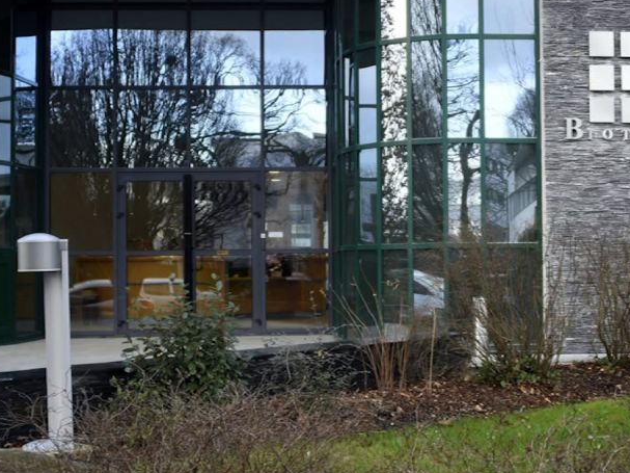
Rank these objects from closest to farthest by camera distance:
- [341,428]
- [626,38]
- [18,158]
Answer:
1. [341,428]
2. [626,38]
3. [18,158]

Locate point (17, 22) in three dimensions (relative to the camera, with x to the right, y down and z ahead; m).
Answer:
(-4.93, -3.56, 17.86)

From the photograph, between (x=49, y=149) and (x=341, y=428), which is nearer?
(x=341, y=428)

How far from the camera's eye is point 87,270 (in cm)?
1775

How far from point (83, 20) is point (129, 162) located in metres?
2.53

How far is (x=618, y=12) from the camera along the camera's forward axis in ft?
44.3

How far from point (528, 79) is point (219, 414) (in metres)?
10.1

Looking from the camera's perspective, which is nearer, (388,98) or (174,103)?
(388,98)

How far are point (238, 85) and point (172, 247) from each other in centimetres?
292

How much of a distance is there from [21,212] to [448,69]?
783 centimetres

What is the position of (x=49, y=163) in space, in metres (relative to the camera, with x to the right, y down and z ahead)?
(-4.42, -1.22, 17.94)

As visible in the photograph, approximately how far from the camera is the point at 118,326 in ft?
58.0

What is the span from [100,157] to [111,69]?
1.49 metres

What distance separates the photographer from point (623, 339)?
10760 millimetres

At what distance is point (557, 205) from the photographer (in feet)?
43.7

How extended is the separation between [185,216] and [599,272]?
8457 millimetres

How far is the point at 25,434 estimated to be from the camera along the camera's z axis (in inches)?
329

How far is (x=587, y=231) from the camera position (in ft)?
43.3

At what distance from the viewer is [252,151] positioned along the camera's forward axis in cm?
1765

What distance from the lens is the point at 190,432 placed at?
4278 mm

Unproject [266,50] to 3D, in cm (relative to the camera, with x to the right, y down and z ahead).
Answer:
(-82, -315, 1779)

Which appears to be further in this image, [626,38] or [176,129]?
[176,129]

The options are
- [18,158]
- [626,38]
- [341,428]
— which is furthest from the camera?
[18,158]
